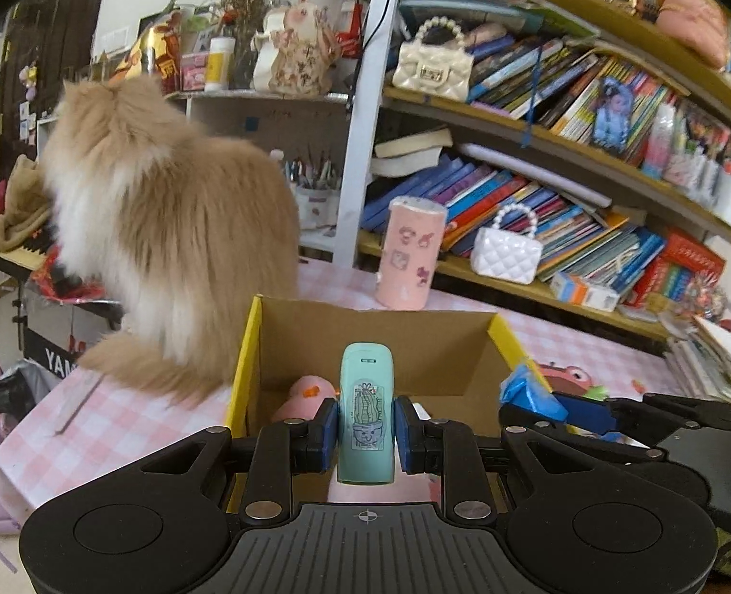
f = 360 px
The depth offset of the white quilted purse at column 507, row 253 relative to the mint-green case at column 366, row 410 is 472 millimeters.
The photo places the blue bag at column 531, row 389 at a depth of 190 millimeters.
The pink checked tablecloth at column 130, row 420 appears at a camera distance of 292 millimeters.
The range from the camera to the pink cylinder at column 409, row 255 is 518 millimeters.
